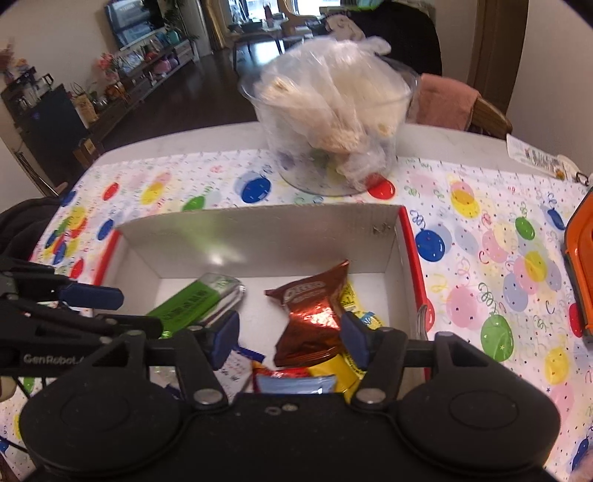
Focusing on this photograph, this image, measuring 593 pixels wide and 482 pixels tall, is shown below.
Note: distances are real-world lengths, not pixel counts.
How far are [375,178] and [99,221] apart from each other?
0.460m

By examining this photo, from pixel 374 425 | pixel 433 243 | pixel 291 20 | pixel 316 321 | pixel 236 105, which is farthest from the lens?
pixel 291 20

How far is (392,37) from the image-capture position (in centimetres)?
117.2

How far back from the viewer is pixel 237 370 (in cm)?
22.5

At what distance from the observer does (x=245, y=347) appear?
0.260 metres

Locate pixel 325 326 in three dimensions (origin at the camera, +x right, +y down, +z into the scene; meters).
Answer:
(0.026, 0.056, 0.208)

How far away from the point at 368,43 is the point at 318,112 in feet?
0.511

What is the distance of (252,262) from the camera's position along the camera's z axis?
27.9 cm

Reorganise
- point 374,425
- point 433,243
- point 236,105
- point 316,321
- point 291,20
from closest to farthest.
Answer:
point 374,425
point 316,321
point 433,243
point 236,105
point 291,20

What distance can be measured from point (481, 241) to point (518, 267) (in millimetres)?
63

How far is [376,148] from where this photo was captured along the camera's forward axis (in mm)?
308

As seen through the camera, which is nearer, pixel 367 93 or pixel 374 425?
pixel 374 425

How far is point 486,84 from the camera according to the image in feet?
4.184

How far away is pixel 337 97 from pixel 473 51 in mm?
1848

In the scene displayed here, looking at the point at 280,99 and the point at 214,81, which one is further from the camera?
the point at 214,81

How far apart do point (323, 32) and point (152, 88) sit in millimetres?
2102

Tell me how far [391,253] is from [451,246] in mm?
104

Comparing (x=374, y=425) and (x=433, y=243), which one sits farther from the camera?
(x=433, y=243)

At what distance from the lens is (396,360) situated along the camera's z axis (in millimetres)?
70

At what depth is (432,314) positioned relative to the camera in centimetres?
25.1

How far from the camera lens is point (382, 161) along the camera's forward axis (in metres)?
0.328

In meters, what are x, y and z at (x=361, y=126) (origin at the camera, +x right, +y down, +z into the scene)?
(0.078, -0.141, 0.281)

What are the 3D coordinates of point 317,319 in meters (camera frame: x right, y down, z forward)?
(0.020, 0.051, 0.210)
